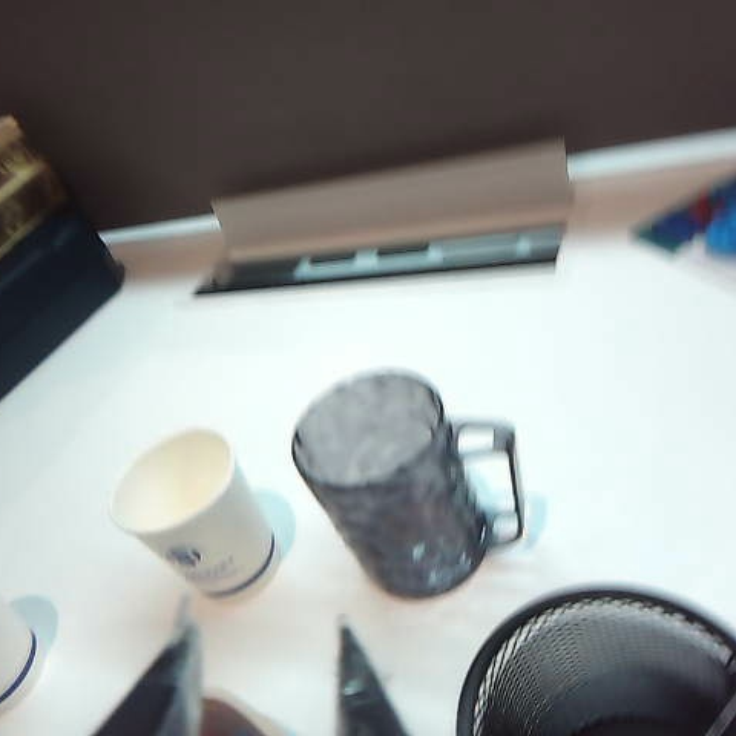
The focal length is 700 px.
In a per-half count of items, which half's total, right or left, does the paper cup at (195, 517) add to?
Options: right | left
left
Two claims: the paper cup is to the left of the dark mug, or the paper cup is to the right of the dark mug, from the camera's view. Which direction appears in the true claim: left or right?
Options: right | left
left
